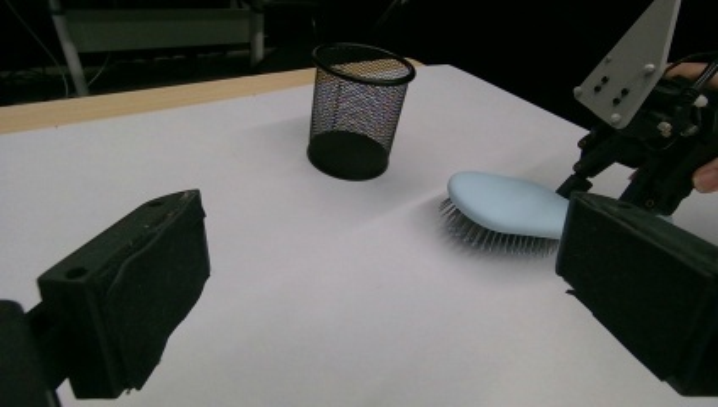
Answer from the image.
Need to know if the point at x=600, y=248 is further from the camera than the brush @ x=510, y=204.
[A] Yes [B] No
B
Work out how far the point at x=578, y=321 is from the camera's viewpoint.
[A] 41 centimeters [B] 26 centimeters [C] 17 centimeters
B
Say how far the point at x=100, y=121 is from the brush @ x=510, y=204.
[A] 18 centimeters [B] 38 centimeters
B
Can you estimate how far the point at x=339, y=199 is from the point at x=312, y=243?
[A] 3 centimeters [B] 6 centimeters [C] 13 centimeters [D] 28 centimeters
B
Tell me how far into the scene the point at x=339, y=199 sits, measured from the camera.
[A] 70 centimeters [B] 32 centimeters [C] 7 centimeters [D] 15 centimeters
B
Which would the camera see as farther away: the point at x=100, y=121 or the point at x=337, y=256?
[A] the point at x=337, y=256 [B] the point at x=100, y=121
B
